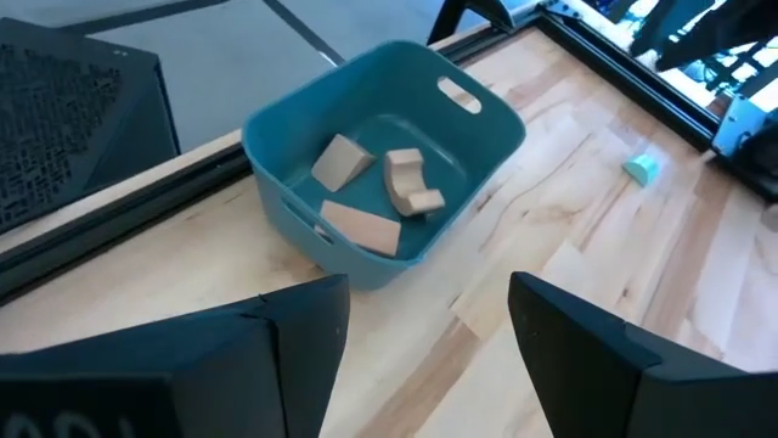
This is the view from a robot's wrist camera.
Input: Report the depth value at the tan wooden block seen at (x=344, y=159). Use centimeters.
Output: 32.9 centimeters
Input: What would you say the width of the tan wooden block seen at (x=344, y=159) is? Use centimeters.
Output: 4.4 centimeters
